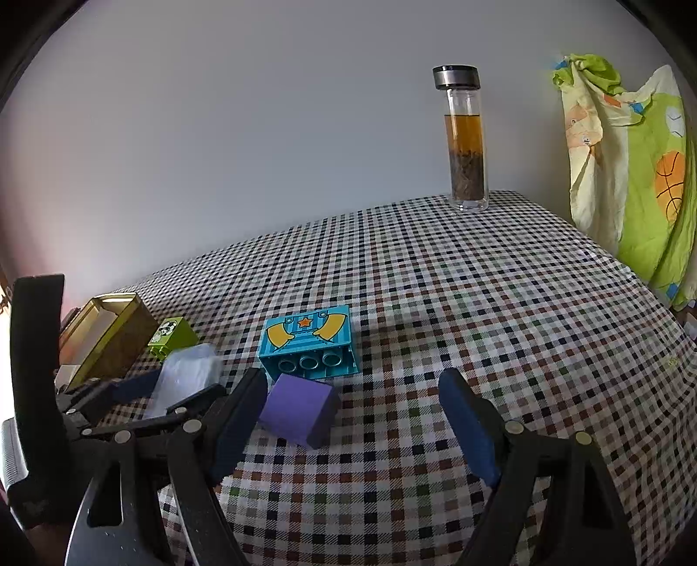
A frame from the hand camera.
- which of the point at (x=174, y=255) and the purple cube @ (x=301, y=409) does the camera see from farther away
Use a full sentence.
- Out of the point at (x=174, y=255) and the purple cube @ (x=301, y=409), the one further from the camera is the point at (x=174, y=255).
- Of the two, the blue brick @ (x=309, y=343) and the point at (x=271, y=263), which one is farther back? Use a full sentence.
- Of the blue brick @ (x=309, y=343) and the point at (x=271, y=263), the one with the larger depth is the point at (x=271, y=263).
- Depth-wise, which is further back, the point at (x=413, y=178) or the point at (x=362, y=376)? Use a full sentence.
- Ranking the point at (x=413, y=178) and the point at (x=362, y=376) by depth, the farther comes out as the point at (x=413, y=178).
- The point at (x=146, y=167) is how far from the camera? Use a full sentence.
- The z-distance from the camera to the point at (x=146, y=167) is 12.6 inches.
